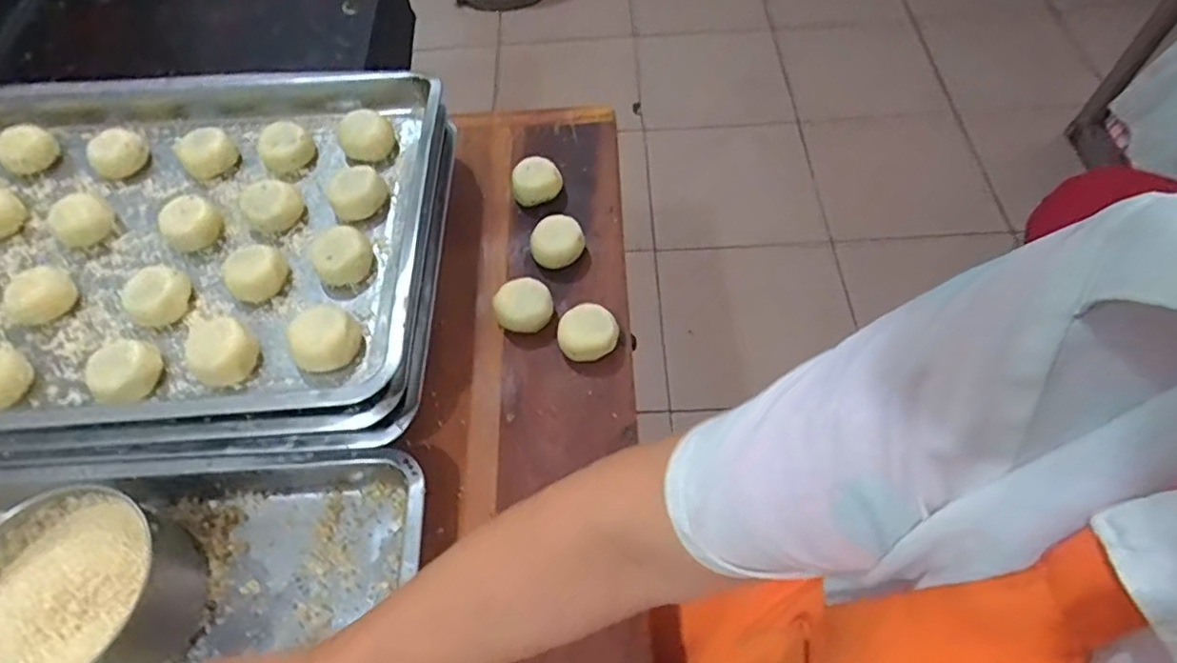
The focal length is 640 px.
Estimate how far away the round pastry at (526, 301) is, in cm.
61.4
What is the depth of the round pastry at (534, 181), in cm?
69.7
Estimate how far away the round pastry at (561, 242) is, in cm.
65.1
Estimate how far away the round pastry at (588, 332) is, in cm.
59.3
